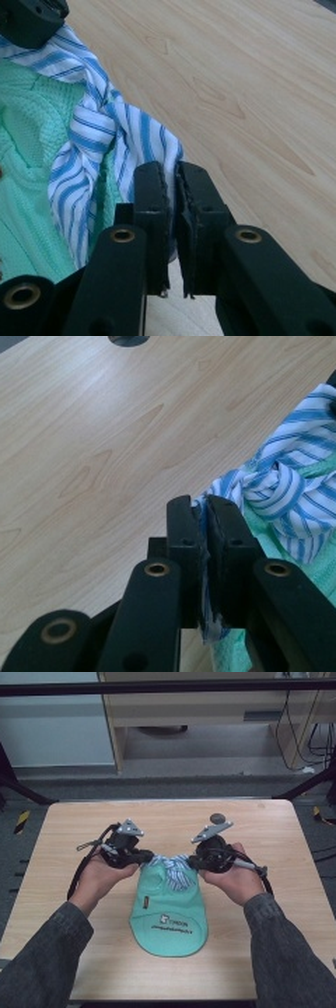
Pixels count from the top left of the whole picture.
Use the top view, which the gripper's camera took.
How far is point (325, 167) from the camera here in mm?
255

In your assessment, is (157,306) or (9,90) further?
(157,306)

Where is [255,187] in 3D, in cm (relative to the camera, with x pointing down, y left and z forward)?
(1.4, -6.6, 24.0)

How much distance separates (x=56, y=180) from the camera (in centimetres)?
10.8

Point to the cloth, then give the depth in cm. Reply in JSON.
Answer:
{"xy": [87, 140], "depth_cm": 10.5}

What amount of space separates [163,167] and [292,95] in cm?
23.3

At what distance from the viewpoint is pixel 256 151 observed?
0.836ft

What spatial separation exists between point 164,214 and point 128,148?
1.55 inches

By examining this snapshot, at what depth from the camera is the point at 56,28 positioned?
124mm

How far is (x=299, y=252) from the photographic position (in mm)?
220

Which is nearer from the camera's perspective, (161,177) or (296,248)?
(161,177)

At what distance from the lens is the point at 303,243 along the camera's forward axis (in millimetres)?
223

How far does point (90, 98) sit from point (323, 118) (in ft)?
0.778

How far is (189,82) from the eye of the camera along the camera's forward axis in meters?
0.283

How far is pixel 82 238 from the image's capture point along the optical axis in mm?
99

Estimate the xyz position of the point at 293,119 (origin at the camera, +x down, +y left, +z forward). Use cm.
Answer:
(-4.2, -10.8, 27.4)

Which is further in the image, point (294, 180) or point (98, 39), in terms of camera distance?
point (98, 39)

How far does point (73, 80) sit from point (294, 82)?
0.771 ft
